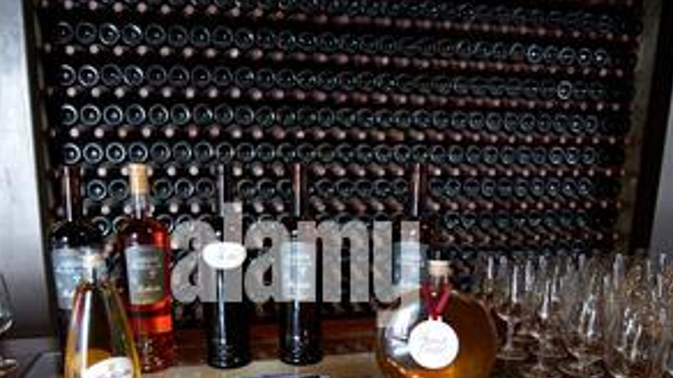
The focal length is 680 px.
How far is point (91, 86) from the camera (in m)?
1.398
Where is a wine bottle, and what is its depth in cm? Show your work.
Location: (146, 275)
Endpoints: (132, 164), (155, 369)
Size in the image = sqrt((155 - 132)**2 + (369 - 164)**2) = 206 px
Actual size ~ 29.2 cm
Distance from the camera = focal length * actual size / size in the image = 680 * 29.2 / 206 = 96.4 cm
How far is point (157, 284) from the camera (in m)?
0.961
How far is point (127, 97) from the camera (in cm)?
143.9
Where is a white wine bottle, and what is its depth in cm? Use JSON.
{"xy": [100, 358], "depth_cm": 82.8}
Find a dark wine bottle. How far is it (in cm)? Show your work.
Location: (227, 286)
Endpoints: (222, 167), (229, 367)
Size in the image = sqrt((229 - 222)**2 + (367 - 167)**2) = 200 px
Actual size ~ 29.9 cm
Distance from the camera = focal length * actual size / size in the image = 680 * 29.9 / 200 = 101.7 cm
